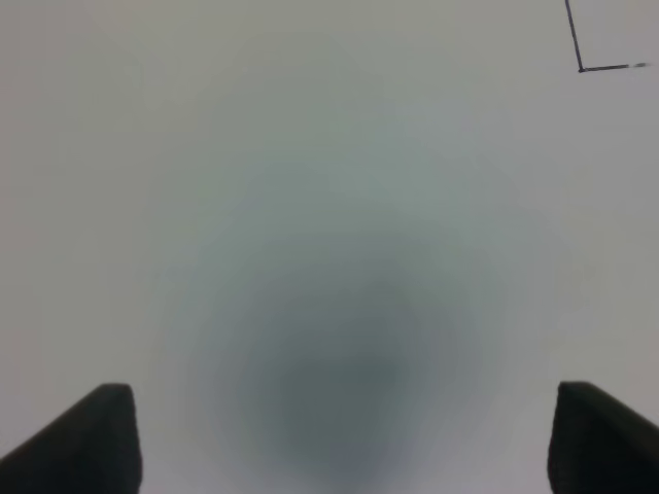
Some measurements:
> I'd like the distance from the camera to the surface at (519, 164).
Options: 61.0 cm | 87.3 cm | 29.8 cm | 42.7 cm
42.7 cm
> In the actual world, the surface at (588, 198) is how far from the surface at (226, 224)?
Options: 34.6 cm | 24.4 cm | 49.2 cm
24.4 cm
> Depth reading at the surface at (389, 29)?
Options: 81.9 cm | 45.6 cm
45.6 cm
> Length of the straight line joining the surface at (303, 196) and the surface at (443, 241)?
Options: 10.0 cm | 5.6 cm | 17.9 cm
10.0 cm
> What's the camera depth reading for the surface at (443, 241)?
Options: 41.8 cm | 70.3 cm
41.8 cm
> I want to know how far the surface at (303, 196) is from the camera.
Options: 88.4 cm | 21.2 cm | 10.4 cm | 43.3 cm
43.3 cm
